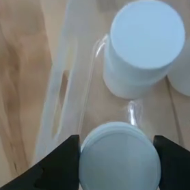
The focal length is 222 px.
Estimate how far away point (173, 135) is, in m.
0.148
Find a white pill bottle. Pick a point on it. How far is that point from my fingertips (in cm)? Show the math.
Where the fingertips would meet: pixel (117, 146), depth ≈ 11.0 cm
White pill bottle: pixel (120, 165), depth ≈ 8.6 cm
Ahead = object depth - fingertip depth = 8.6 - 11.0 = -2.4 cm
Right of the fingertips ≈ -0.1 cm
Down from the fingertips ≈ 0.4 cm
Total distance = √(ahead² + right² + down²) = √((-2.4)² + (-0.1)² + 0.4²) = 2.4 cm
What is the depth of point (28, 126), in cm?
15.2
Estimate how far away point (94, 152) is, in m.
0.087
